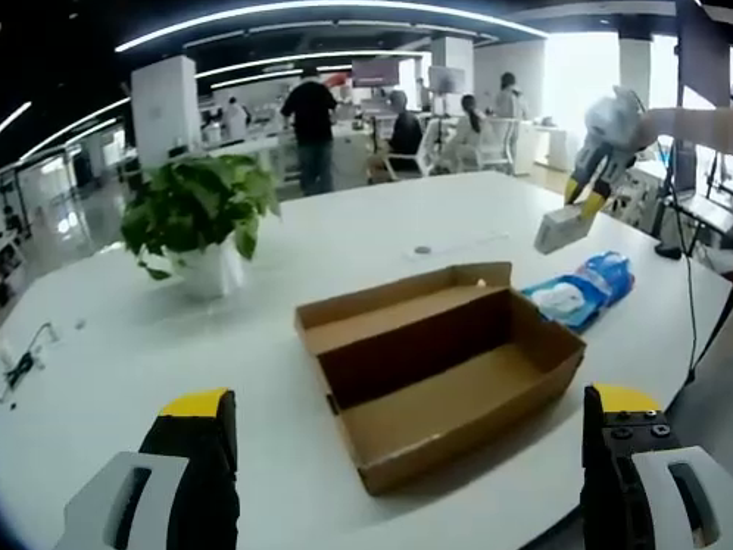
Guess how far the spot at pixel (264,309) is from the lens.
Somewhere near 58.0 centimetres.
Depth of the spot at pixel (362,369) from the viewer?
Its depth is about 38.0 centimetres.
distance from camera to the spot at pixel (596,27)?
It's about 271.3 centimetres away.
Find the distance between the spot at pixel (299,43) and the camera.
Somewhere near 502.0 centimetres.
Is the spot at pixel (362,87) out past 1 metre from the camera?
yes
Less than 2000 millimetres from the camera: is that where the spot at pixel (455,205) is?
yes
